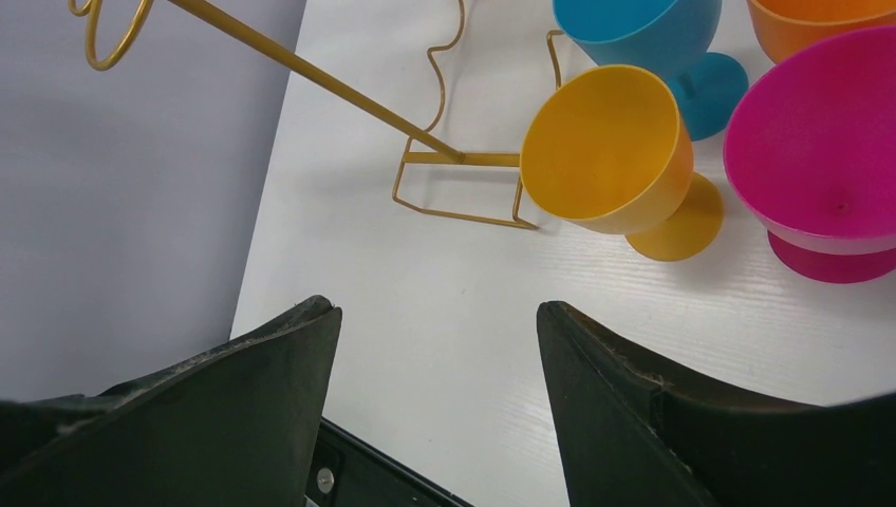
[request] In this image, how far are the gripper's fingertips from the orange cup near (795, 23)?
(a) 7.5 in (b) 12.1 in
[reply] a
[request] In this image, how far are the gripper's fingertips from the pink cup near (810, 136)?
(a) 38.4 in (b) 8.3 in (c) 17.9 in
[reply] b
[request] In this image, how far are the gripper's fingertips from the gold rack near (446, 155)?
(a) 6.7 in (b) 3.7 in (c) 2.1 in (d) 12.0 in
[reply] d
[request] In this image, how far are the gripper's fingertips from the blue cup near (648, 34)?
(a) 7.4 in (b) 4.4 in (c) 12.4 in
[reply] a
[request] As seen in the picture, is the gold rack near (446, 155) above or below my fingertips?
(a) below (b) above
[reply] b
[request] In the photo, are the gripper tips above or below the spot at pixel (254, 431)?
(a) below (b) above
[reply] b
